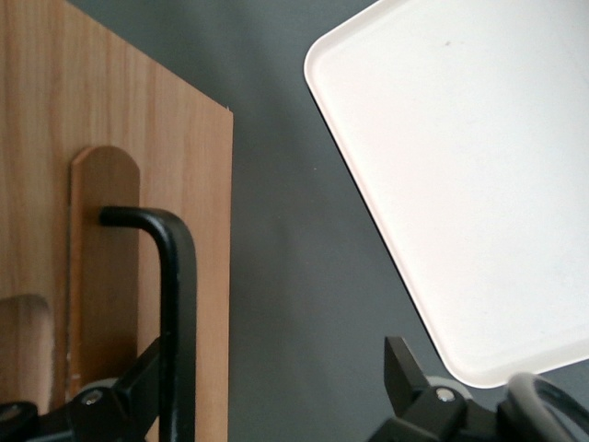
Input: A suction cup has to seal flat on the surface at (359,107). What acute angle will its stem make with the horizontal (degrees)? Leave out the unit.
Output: 89
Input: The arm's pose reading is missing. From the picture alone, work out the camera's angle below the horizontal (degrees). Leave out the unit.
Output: 73
